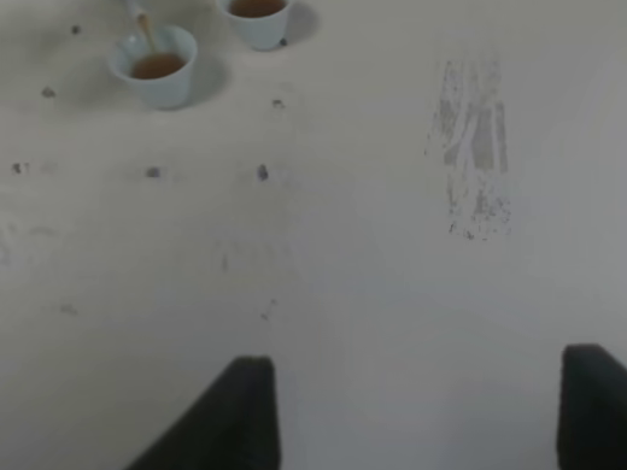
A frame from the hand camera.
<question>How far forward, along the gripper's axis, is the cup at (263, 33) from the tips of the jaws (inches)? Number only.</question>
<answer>17.2</answer>
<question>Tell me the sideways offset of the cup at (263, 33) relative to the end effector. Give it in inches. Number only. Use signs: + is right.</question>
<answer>-3.5</answer>
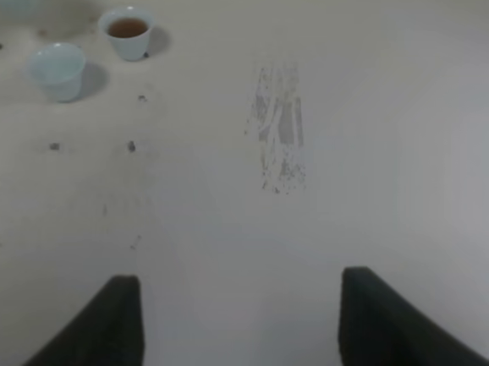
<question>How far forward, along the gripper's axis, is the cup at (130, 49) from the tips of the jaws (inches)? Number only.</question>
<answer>17.2</answer>
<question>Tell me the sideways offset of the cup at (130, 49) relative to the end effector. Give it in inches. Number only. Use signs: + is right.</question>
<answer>-3.6</answer>
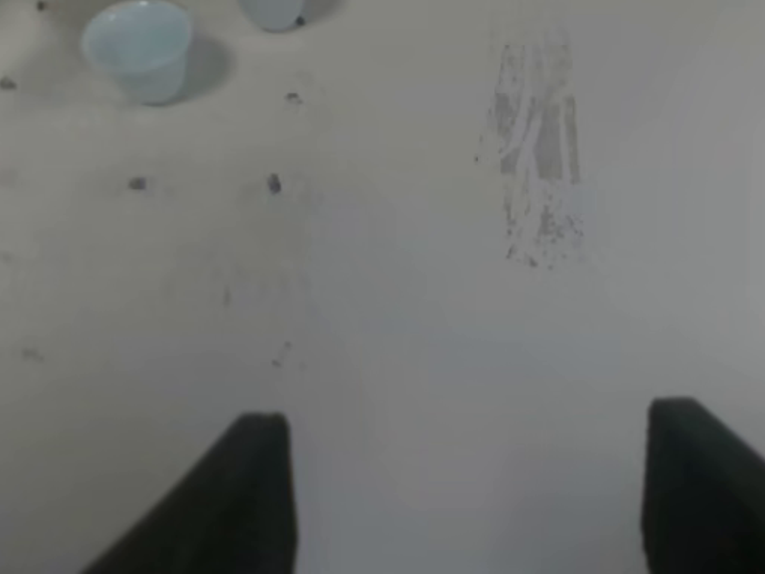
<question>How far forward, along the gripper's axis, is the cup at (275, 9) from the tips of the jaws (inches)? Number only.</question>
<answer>17.2</answer>
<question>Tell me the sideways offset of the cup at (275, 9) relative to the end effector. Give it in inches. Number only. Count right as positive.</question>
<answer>-3.5</answer>
